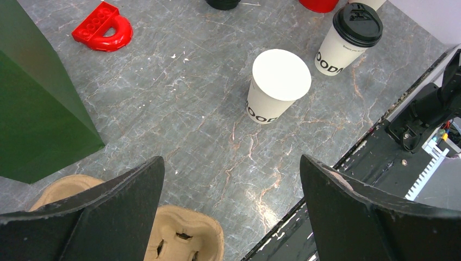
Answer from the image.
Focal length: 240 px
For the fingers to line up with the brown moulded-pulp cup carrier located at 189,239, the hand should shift 5.4 centimetres to the left.
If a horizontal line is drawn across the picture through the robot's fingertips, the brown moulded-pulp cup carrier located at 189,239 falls below it.
